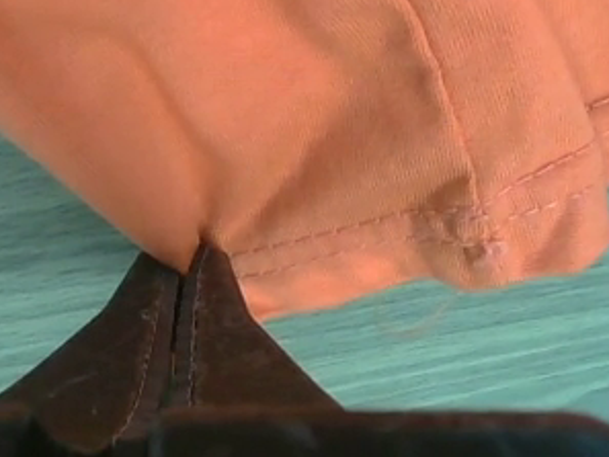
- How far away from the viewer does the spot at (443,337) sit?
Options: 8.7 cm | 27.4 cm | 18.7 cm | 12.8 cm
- 18.7 cm
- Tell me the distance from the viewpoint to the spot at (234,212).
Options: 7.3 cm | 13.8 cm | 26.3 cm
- 13.8 cm
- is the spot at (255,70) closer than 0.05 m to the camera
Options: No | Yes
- No
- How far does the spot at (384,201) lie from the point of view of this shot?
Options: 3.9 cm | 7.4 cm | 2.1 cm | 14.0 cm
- 14.0 cm
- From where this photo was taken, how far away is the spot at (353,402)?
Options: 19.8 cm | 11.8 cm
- 19.8 cm
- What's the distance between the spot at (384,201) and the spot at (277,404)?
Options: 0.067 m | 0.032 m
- 0.067 m
